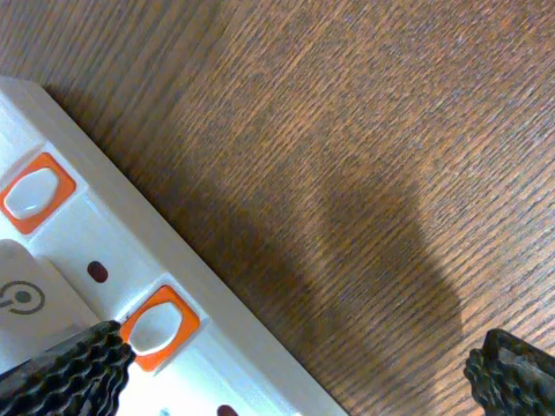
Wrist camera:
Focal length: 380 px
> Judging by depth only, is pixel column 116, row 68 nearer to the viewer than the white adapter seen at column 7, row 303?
No.
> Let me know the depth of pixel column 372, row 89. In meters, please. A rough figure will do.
0.10 m, roughly.
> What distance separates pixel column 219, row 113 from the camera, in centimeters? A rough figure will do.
Close to 12 cm.
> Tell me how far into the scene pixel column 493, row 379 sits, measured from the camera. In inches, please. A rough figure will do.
Close to 3 in.
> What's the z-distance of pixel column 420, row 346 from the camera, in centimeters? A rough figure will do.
Close to 11 cm.
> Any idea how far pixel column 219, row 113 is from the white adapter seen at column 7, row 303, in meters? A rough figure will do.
Estimated: 0.07 m.
